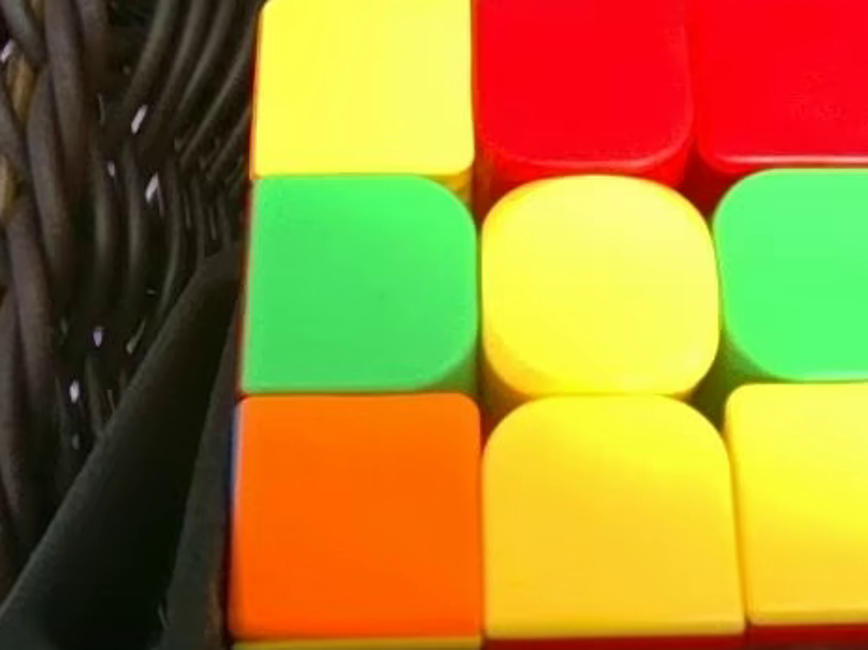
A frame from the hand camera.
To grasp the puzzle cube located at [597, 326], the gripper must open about 1.9 cm.
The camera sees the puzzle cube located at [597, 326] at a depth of 9.8 cm.
